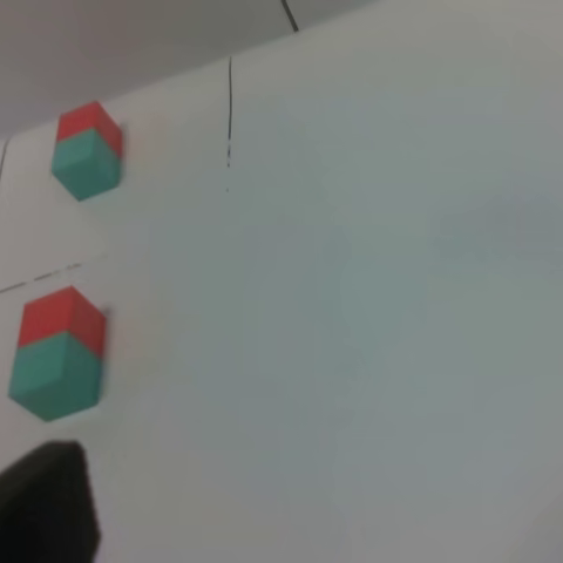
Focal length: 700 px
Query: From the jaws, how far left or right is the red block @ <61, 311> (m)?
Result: 0.199m to the left
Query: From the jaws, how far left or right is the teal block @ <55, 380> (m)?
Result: 0.189m to the left
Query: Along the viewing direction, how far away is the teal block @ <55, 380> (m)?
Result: 0.449m
